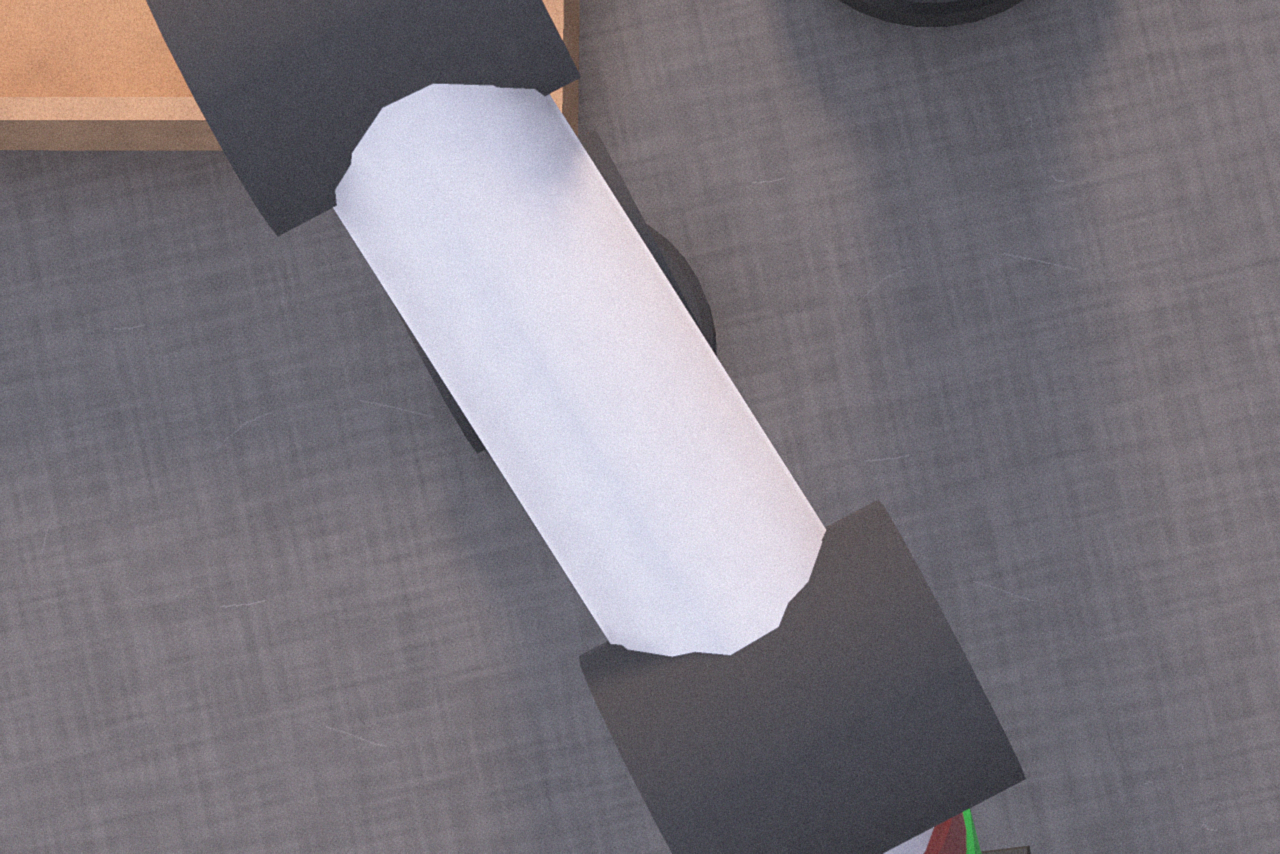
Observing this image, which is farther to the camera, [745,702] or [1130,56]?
[1130,56]

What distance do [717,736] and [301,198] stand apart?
0.588 ft

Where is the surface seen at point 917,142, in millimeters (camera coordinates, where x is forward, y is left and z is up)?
(1743, -112, 115)

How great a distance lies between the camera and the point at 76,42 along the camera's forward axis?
5.798 ft

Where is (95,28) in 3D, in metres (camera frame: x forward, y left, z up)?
(1.767, 0.223, 0.163)

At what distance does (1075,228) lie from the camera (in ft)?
5.693

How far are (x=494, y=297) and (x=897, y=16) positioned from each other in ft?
2.070

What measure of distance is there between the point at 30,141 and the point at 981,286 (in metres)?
0.389

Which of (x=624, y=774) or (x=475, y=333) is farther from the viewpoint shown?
(x=624, y=774)

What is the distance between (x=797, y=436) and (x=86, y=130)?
31.0 centimetres

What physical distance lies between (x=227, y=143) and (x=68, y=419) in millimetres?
652

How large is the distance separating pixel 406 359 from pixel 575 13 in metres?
0.156

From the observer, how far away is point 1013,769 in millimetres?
1141

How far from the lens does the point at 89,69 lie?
5.793ft

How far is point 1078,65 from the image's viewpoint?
174.1 cm

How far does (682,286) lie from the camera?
5.605 ft

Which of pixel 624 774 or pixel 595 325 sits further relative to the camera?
pixel 624 774

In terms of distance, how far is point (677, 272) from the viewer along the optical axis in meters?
1.709

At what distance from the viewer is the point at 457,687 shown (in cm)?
173.4

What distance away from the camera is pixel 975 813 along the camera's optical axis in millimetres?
1715

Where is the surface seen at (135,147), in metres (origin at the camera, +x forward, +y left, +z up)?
(1.757, 0.206, 0.114)
